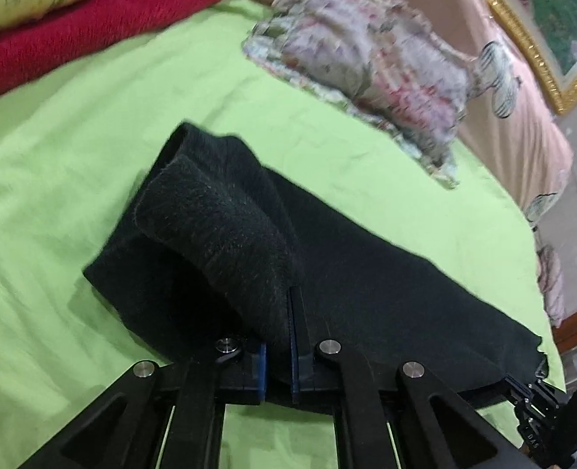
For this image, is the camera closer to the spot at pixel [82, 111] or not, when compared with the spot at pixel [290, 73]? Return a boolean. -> True
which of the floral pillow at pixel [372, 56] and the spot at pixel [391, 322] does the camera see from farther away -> floral pillow at pixel [372, 56]
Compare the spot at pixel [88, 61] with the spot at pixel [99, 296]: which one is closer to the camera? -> spot at pixel [99, 296]
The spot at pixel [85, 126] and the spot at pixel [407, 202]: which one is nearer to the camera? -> spot at pixel [85, 126]
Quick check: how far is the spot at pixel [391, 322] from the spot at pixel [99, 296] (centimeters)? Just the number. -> 18.7
